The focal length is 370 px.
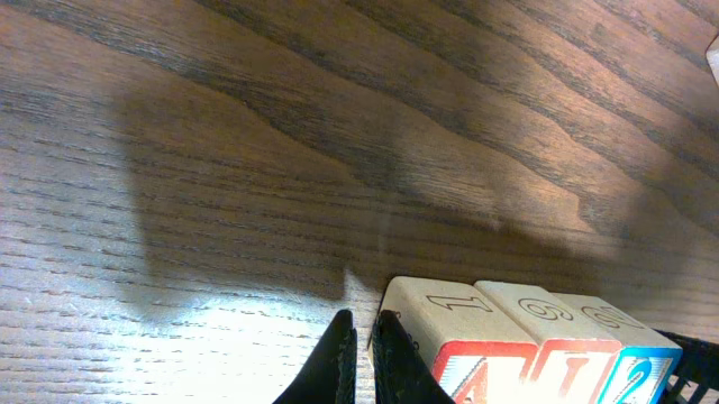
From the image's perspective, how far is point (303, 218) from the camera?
94 mm

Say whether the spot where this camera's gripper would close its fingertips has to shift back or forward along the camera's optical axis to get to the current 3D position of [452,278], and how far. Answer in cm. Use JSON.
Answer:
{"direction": "forward", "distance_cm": 1.9}

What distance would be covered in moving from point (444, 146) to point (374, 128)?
0.069 ft

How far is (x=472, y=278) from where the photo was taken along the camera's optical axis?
11.7 centimetres

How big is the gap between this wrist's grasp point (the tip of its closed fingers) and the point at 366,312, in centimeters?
1.3

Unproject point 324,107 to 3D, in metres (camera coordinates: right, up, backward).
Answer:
(-0.009, 0.023, -0.087)

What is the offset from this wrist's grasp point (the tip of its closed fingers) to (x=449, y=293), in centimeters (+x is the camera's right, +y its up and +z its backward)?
(2.6, 0.8, -0.8)

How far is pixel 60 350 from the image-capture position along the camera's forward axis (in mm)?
85

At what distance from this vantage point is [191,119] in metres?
0.079

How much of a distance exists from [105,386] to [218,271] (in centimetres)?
4.1

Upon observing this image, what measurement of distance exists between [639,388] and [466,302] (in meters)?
0.065

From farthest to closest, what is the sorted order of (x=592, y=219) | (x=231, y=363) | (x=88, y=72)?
(x=592, y=219)
(x=231, y=363)
(x=88, y=72)

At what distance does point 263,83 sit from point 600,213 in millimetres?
118

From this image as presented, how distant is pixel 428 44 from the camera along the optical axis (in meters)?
0.090

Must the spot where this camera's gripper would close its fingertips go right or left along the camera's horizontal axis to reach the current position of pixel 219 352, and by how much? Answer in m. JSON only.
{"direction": "left", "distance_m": 0.037}

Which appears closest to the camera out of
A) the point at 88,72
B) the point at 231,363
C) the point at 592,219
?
the point at 88,72

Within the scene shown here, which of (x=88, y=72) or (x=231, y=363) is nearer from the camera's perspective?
(x=88, y=72)

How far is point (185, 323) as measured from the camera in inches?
3.64

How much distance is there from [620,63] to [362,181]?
8.7 cm

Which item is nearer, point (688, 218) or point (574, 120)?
point (574, 120)

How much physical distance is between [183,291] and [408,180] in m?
0.064

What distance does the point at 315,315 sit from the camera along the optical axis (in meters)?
0.103

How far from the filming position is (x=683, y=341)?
0.117m

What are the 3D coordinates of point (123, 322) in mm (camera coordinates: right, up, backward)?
(-58, -29, -88)

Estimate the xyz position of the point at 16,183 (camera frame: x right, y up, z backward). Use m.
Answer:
(-0.070, 0.004, -0.073)

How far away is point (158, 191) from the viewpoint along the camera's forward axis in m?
0.081

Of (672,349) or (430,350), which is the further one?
(672,349)
